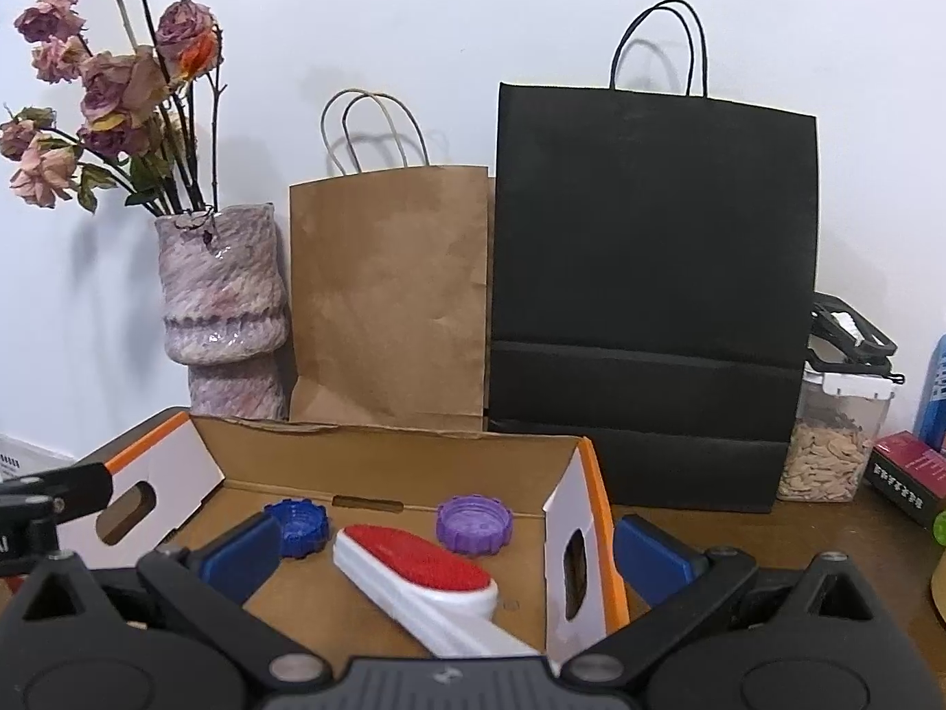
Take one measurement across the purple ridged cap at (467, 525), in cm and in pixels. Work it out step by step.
Physical span: about 5.3 cm
Opposite edges: (435, 522), (512, 530)
Span in pixels = sqrt((512 - 435)^2 + (530 - 522)^2) = 77 px
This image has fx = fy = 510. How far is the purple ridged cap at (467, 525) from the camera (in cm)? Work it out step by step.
Distance = focal length * physical span / span in pixels = 510 * 5.3 / 77 = 35.1 cm
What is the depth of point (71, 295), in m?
0.638
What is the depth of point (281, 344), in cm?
49.7
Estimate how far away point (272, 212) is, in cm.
45.9
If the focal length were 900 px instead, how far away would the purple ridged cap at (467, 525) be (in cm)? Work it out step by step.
Distance = focal length * physical span / span in pixels = 900 * 5.3 / 77 = 61.9 cm
